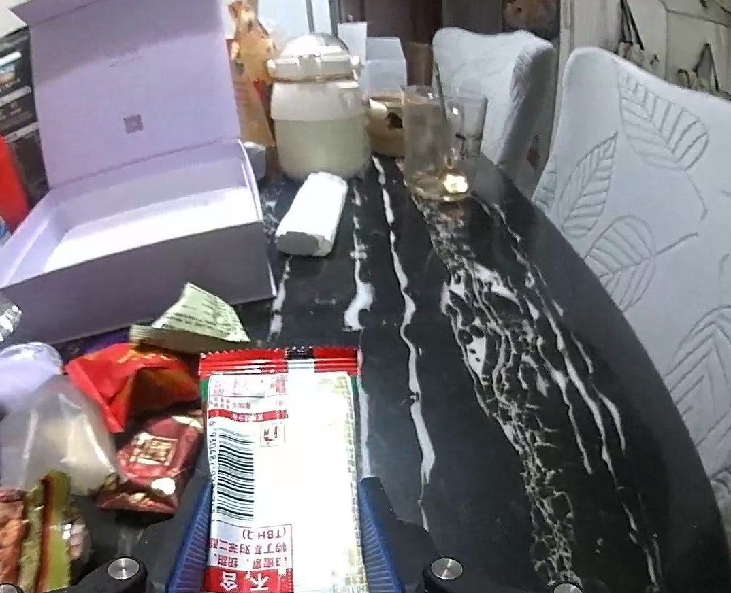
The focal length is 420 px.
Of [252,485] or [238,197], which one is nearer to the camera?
[252,485]

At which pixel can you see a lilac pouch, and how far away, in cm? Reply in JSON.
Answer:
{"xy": [19, 375], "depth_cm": 17.9}

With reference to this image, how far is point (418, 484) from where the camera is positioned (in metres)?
0.17

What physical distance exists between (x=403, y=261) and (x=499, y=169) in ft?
0.98

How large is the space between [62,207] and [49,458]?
362mm

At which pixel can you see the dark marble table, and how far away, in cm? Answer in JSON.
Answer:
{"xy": [497, 389], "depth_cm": 22.1}

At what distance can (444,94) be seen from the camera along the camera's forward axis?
41.6 centimetres

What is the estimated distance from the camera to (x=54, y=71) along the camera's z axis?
12.81 inches

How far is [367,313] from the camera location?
26.9 centimetres

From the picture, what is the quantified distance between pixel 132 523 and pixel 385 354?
0.16 metres

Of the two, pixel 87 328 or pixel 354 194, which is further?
pixel 354 194

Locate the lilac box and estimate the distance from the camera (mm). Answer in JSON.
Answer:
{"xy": [131, 232], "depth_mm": 362}

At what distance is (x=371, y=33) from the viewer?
735 mm

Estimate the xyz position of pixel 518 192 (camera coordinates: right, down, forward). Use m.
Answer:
(0.182, -0.127, 0.465)

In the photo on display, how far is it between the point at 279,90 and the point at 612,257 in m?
0.37

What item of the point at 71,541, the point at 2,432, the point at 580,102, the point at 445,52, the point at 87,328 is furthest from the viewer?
the point at 445,52

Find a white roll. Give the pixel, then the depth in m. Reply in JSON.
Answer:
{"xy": [314, 216], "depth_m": 0.336}

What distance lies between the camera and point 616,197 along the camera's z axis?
372mm

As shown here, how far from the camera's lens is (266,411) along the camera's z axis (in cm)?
12.7

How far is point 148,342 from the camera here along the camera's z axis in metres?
0.19

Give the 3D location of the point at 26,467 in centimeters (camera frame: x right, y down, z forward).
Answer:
(-13.4, 6.4, 11.7)

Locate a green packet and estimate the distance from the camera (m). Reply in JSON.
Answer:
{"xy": [199, 321], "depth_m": 0.210}
